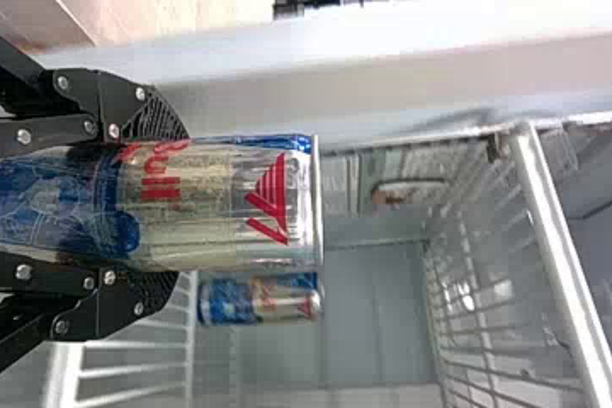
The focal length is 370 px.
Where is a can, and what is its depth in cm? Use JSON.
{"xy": [277, 298], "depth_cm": 37.5}
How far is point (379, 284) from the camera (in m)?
0.533
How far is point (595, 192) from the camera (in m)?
0.388
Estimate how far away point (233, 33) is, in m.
0.209
